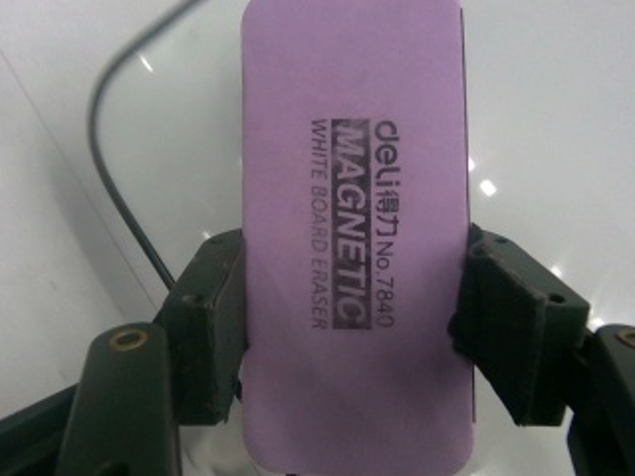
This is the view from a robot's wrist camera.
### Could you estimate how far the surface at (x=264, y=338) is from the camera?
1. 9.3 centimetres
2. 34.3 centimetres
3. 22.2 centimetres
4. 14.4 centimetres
1.

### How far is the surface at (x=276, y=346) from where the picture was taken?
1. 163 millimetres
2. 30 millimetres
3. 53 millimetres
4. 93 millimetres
4.

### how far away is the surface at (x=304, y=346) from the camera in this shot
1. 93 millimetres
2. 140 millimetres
1.

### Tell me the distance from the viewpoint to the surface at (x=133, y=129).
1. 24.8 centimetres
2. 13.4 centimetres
2.

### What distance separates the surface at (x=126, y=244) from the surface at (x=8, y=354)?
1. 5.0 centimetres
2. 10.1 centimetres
1.

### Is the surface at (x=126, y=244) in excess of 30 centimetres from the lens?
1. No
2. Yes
1.

